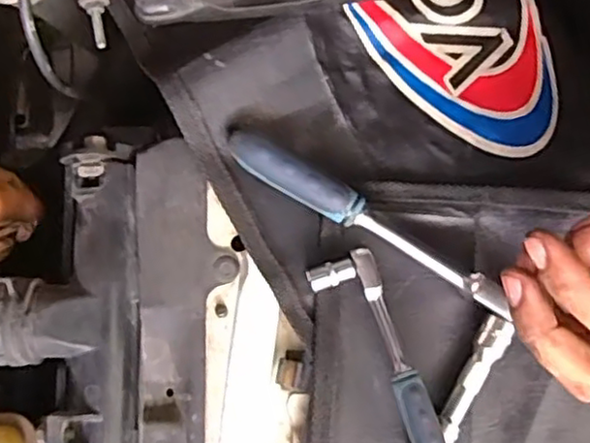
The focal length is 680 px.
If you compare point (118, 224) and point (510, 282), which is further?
point (118, 224)

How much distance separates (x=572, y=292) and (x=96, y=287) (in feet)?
0.785

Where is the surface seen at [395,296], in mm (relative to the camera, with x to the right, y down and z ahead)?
(56, 42, 385)

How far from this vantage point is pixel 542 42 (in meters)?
0.412

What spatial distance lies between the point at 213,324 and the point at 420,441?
0.126 m

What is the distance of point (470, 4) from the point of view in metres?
0.407

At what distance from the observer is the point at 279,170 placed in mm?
368

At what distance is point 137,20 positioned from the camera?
404 millimetres

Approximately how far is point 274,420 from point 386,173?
0.508 feet

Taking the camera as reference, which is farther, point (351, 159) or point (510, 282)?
point (351, 159)

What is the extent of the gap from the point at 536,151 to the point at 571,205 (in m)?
0.037

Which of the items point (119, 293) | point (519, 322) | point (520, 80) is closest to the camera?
point (519, 322)

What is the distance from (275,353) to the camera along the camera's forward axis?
387 millimetres

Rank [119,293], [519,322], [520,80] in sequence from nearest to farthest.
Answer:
[519,322], [119,293], [520,80]

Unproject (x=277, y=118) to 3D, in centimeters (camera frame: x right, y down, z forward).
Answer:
(-1.0, -5.9, 39.0)

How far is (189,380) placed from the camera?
37.2 cm

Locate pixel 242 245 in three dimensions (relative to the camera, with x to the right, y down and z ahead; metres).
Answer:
(-0.030, 0.014, 0.387)

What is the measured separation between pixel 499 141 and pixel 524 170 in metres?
0.022

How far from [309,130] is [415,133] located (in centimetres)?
6.3

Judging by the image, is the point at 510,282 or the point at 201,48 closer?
the point at 510,282

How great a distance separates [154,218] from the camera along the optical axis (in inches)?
14.87

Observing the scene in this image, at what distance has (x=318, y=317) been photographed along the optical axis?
379 mm

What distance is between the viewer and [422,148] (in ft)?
1.319
